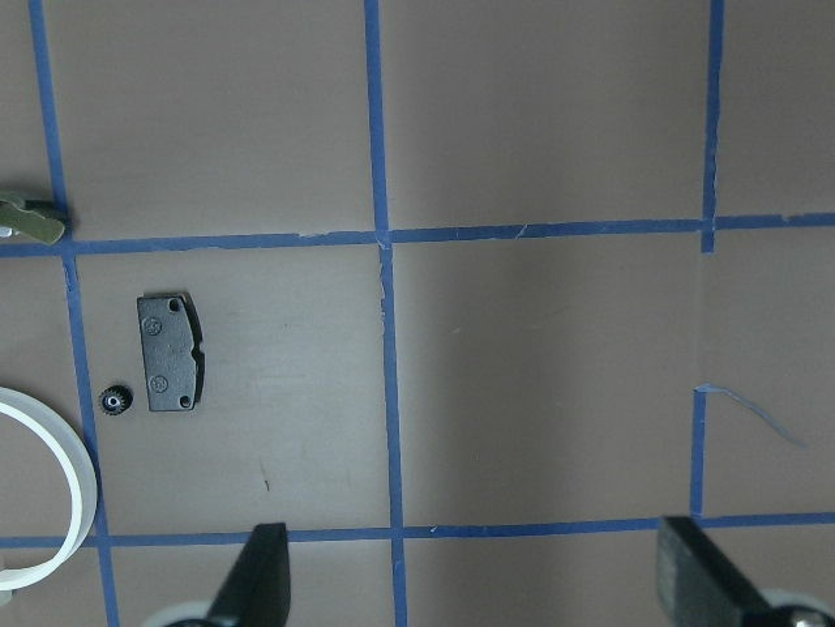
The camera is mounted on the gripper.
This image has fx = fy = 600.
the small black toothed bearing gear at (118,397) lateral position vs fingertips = 0.25m to the left
